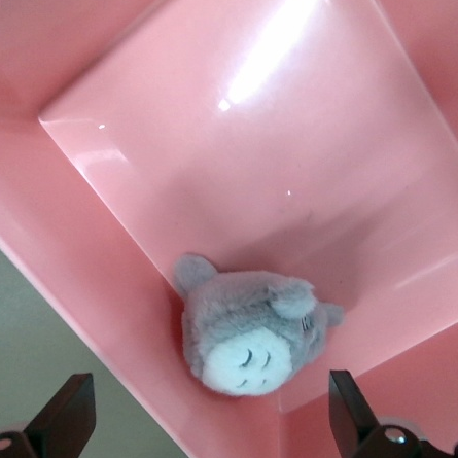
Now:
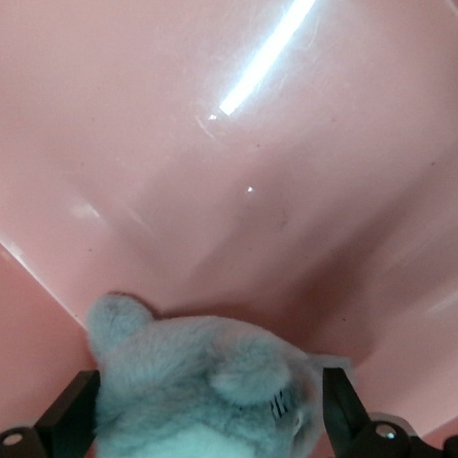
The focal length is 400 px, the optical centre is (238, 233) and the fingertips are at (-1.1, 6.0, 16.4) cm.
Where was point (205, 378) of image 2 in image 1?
[267, 303]
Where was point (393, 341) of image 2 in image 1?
[371, 297]
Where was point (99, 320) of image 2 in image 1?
[185, 270]
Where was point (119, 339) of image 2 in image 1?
[202, 281]
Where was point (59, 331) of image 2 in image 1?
[151, 277]
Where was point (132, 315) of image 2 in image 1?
[207, 268]
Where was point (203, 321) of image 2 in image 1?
[260, 273]
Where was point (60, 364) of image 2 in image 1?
[155, 297]
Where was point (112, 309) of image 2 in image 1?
[194, 263]
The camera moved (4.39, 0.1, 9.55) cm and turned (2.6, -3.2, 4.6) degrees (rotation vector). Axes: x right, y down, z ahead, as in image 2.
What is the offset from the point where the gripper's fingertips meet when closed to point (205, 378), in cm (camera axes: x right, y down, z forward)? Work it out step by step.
Match in image 1: (267, 303)
Lens distortion: small
Without the rotation = (267, 303) rotated by (-2.6, 3.2, -4.6) degrees = (296, 319)
Disparity in x = 296 - 205 = 91 px
Pixels from centre = 296 - 238 = 58 px
Depth = (focal length * move right - pixels from centre * move ahead) / disparity = (400 * 4.39 - 58 * 9.55) / 91 = (1756 - 553.9) / 91 = 1202.1 / 91 = 13.2 cm
Right of the camera = (x - centre x) * depth / focal length = (205 - 238) * 13.2 / 400 = -1.1 cm
Down from the camera = (y - centre y) * depth / focal length = (378 - 233) * 13.2 / 400 = 4.8 cm
From the fingertips = (right, down, depth) - fingertips = (-1.1, 4.8, 13.2) - (-1.1, 6.0, 16.4) = (0.0, -1.2, -3.2) cm
Between the fingers? maybe
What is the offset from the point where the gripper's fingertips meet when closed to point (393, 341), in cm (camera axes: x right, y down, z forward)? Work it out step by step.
Match in image 1: (371, 297)
Lens distortion: small
Without the rotation = (371, 297) rotated by (-2.6, 3.2, -4.6) degrees = (403, 305)
Disparity in y = 305 - 341 = -36 px
Pixels from centre = 305 - 233 = 72 px
Depth = (focal length * move down - pixels from centre * move ahead) / disparity = (400 * 0.1 - 72 * 9.55) / (-36) = (40 - 687.6) / (-36) = -647.6 / (-36) = 18.0 cm
Right of the camera = (x - centre x) * depth / focal length = (393 - 238) * 18.0 / 400 = 7.0 cm
Down from the camera = (y - centre y) * depth / focal length = (341 - 233) * 18.0 / 400 = 4.9 cm
From the fingertips = (right, down, depth) - fingertips = (7.0, 4.9, 18.0) - (-1.1, 6.0, 16.4) = (8.1, -1.1, 1.6) cm
Between the fingers? no
